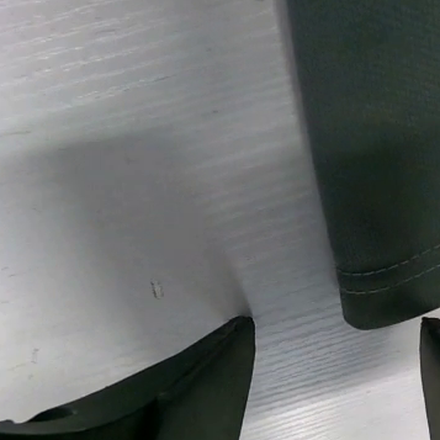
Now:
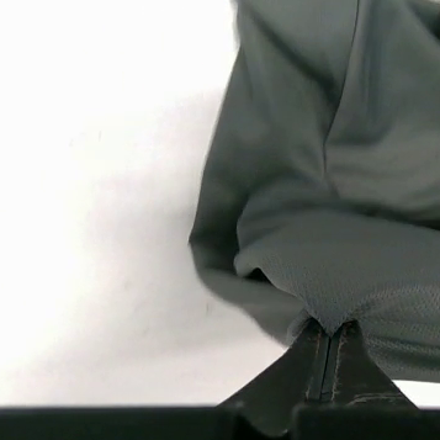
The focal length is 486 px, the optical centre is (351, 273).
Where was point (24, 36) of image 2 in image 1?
out of view
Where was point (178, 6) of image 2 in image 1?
out of view
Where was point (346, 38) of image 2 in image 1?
out of view
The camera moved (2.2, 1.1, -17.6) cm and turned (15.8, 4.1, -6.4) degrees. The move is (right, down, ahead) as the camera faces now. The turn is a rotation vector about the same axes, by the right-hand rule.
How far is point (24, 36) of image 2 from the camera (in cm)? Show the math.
Match in image 1: out of view, so can't triangulate
Depth ≈ 21.1 cm
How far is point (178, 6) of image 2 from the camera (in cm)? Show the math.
Match in image 1: out of view, so can't triangulate
Depth ≈ 22.3 cm
